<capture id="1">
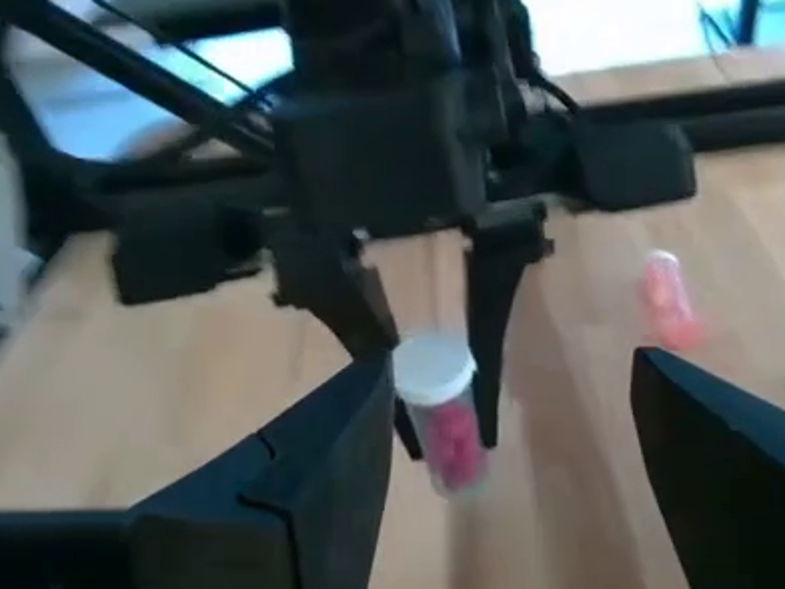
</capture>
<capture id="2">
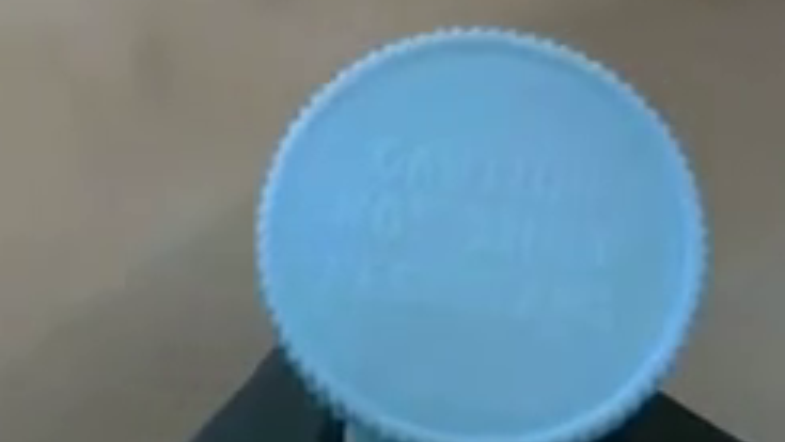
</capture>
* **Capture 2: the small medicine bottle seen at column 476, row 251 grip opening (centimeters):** 2.9
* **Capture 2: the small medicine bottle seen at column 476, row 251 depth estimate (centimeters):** 6.7
